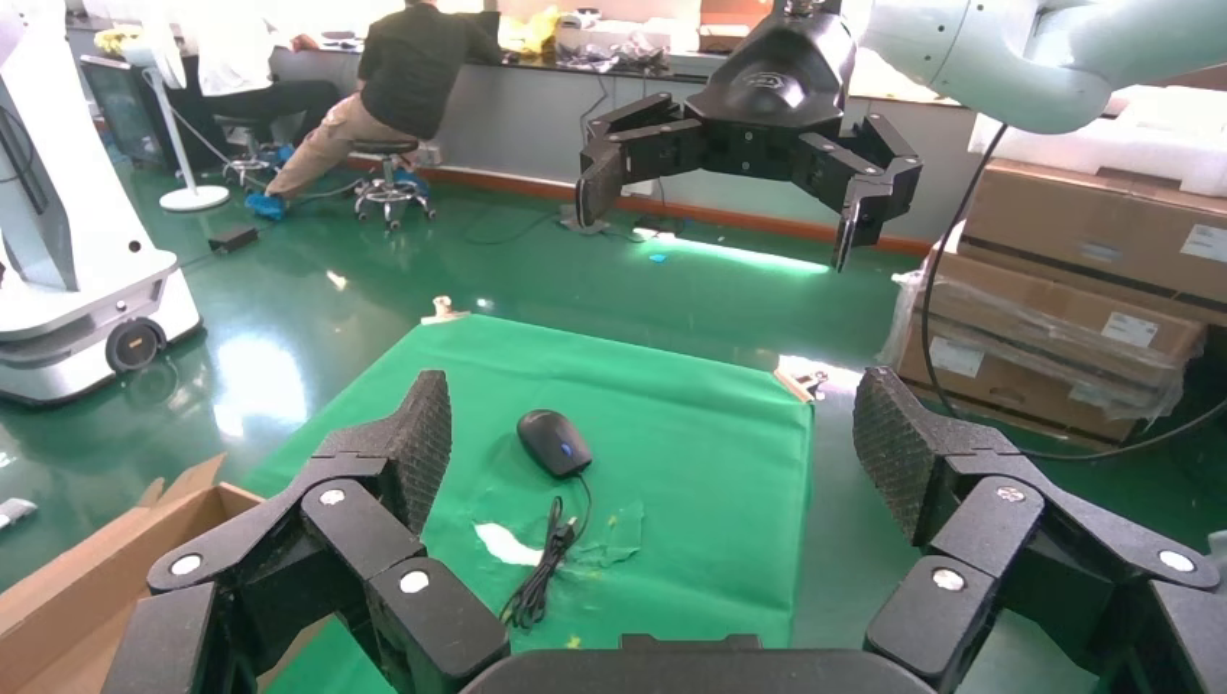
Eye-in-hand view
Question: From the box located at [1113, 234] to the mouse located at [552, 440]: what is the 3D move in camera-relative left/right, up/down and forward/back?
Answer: Left 53.1 inches, down 16.0 inches and back 34.6 inches.

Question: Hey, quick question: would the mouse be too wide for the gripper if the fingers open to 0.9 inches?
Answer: Yep.

